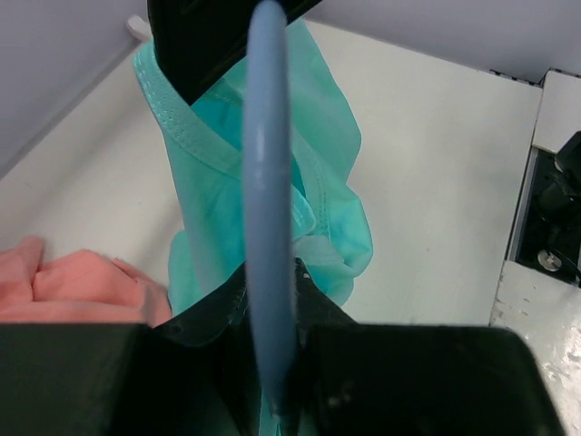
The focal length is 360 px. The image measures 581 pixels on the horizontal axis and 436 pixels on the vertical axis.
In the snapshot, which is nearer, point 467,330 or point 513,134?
point 467,330

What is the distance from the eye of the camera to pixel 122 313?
1.290ft

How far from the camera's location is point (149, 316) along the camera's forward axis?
0.402 m

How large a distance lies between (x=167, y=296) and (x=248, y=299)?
0.377 metres

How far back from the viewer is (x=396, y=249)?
46.7 cm

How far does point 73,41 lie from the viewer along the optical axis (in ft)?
1.906

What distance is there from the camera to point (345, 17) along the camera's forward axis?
2.290ft

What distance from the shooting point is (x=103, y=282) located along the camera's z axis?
0.433 m

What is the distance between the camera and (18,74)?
0.526m

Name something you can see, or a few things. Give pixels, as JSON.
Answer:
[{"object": "light-blue hanger", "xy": [270, 182]}]

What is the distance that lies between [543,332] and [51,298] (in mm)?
592

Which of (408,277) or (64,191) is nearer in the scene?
(408,277)

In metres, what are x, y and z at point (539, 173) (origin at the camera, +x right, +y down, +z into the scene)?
(0.370, -0.074, 0.514)

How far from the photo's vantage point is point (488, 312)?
0.427 meters

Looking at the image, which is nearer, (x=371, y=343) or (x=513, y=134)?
(x=371, y=343)

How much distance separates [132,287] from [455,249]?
412 mm

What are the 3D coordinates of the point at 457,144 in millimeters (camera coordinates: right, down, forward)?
(263, -122, 546)

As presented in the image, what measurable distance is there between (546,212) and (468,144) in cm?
14.7
